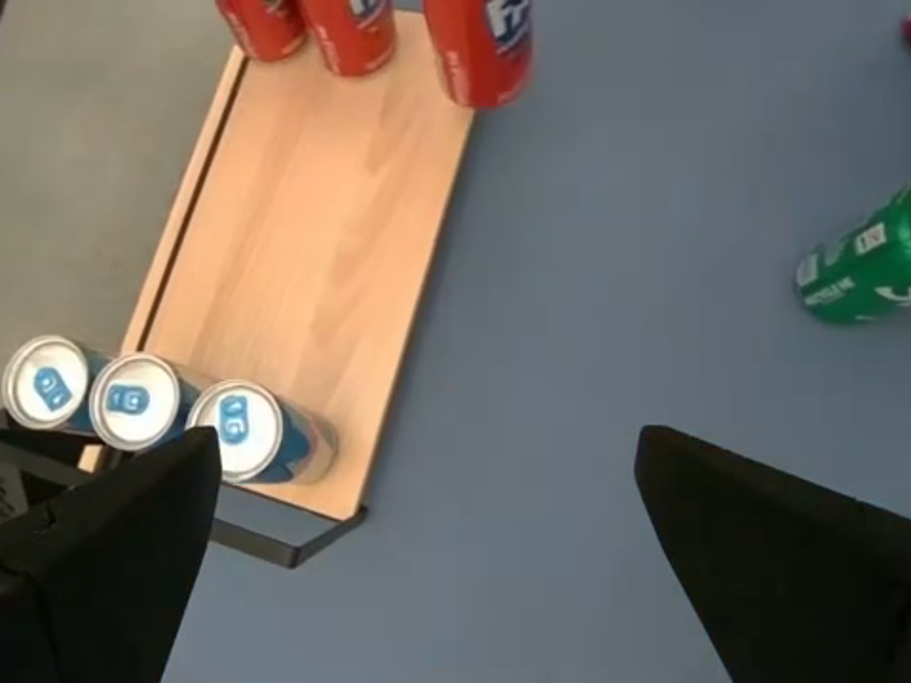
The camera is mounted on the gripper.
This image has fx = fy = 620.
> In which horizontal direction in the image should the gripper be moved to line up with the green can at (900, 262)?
right
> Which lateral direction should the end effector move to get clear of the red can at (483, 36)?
left
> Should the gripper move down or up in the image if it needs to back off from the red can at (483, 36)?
down
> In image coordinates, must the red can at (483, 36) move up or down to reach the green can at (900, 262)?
down
